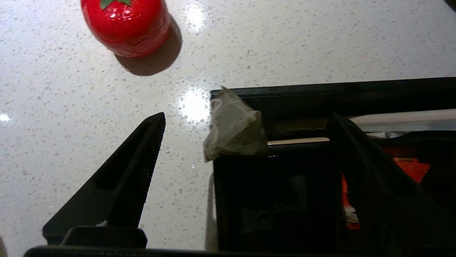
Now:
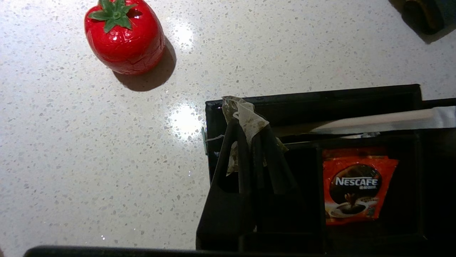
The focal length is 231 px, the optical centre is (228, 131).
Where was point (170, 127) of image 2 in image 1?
[174, 115]
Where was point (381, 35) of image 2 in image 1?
[416, 17]
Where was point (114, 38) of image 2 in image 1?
[112, 15]
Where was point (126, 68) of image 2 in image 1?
[126, 50]
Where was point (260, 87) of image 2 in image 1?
[273, 74]
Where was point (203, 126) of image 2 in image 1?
[209, 116]
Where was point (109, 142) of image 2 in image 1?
[109, 130]
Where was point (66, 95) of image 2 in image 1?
[65, 78]
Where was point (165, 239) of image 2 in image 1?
[166, 234]
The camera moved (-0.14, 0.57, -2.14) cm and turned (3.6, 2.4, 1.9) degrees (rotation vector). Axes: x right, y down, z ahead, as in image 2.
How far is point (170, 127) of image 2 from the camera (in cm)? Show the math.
Same point in image 1: (174, 115)
Lens distortion: small
Corrected for the turn = (174, 115) rotated by (-3.6, -2.4, -1.9) degrees = (164, 131)
Parallax in x = 164 - 170 = -6 px, too small to triangulate
Estimated depth ≈ 25.9 cm
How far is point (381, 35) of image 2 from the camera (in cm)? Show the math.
Same point in image 1: (416, 17)
Lens distortion: small
Corrected for the turn = (416, 17) rotated by (-3.6, -2.4, -1.9) degrees = (392, 32)
Parallax in x = 392 - 381 = 11 px
Pixels from centre = 392 - 228 = 164 px
Depth = (focal length × move right - pixels from centre × move ahead) / parallax = (231 × (-0.14) - 164 × (-2.14)) / 11 = (-32.34 - (-350.96)) / 11 = 318.62 / 11 = 29.0 cm
